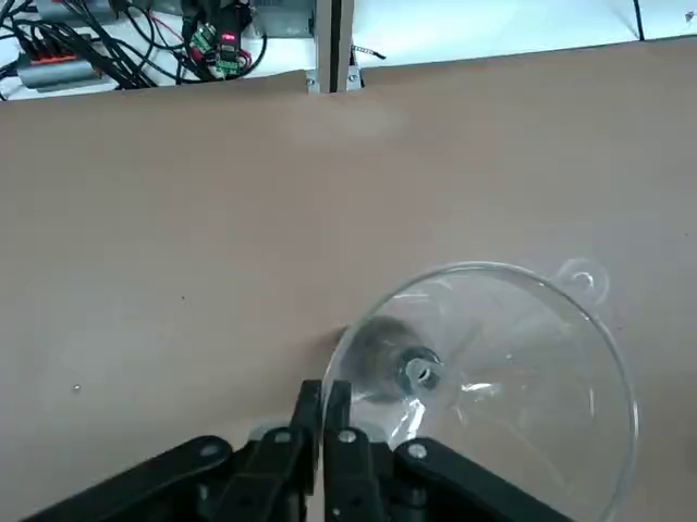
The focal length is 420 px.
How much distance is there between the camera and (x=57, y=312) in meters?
0.524

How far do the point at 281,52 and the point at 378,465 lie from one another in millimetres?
621

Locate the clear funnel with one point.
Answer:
[491, 370]

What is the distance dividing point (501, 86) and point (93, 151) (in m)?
0.579

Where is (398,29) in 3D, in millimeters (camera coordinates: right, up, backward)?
(70, 350, -618)

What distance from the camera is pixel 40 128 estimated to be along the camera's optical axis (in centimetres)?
56.4

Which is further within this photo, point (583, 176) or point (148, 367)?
point (583, 176)

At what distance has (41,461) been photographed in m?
0.493

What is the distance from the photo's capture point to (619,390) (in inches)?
6.56

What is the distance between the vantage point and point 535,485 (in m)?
0.175

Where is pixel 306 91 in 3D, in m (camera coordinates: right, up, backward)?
(-0.062, 0.248, -0.595)

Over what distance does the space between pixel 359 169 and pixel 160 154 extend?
0.270 metres

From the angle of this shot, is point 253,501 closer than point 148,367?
Yes

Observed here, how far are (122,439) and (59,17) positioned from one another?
565 mm

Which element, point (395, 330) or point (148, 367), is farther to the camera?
point (148, 367)

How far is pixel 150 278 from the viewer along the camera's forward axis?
0.538m

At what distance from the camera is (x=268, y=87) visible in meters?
0.593

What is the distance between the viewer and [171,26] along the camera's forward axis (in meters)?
0.592
